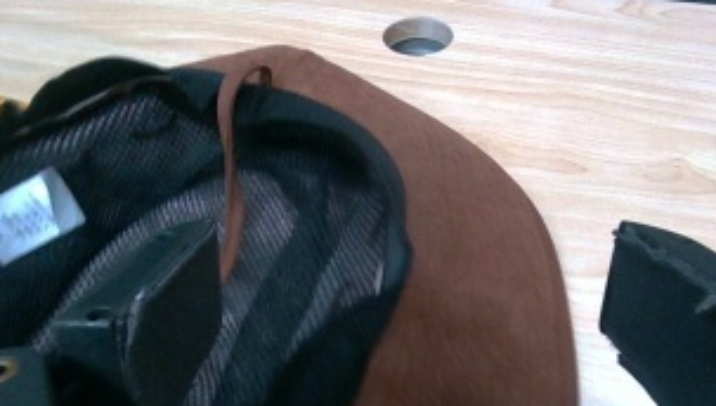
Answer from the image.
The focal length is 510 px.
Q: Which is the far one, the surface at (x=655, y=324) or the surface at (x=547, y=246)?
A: the surface at (x=547, y=246)
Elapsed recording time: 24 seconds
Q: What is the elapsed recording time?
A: 24 seconds
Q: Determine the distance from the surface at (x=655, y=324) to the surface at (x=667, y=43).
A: approx. 0.326 m
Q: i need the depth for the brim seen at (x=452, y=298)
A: approx. 0.222 m
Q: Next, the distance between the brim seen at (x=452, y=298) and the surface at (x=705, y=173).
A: approx. 0.156 m
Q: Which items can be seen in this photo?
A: The photo shows a brown-brimmed hat with a dark mesh lining and a white label, a wood-grain surface with a round hole, and dark gripper fingers.
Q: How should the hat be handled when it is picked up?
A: The hat should be grasped gently so that its brim is not creased and its lining is not snagged.
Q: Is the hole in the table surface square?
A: No, the hole in the table surface is round.
